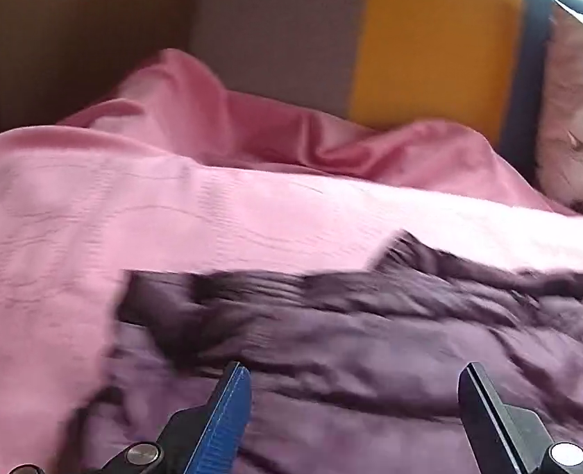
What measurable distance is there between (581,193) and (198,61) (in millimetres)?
940

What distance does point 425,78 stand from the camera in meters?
0.91

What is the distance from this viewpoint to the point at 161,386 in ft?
0.64

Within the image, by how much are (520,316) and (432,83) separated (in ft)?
2.69

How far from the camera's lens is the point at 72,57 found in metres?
1.16

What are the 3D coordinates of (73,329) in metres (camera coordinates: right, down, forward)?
(-0.141, 0.056, 0.244)

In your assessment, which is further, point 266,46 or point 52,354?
point 266,46

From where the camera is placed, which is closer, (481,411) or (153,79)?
(481,411)

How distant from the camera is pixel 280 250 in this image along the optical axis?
1.078ft

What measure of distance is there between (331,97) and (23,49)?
1.08m

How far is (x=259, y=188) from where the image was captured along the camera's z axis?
1.310 feet

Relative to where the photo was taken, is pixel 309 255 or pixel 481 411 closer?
pixel 481 411

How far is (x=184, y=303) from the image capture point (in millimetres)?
233

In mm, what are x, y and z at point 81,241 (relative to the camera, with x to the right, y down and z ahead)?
(-167, 1, 311)

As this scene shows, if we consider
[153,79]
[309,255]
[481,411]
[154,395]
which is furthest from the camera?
[153,79]

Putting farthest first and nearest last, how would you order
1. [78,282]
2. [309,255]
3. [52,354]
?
1. [309,255]
2. [78,282]
3. [52,354]

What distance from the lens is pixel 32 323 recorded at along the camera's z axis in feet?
0.80

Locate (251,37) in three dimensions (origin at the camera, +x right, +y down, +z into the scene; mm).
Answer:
(-101, -444, 885)

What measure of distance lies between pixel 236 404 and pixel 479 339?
151mm

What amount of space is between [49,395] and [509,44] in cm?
108.2

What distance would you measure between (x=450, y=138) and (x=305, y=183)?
589 millimetres

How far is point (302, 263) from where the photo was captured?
320mm

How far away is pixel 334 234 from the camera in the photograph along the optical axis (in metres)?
0.35
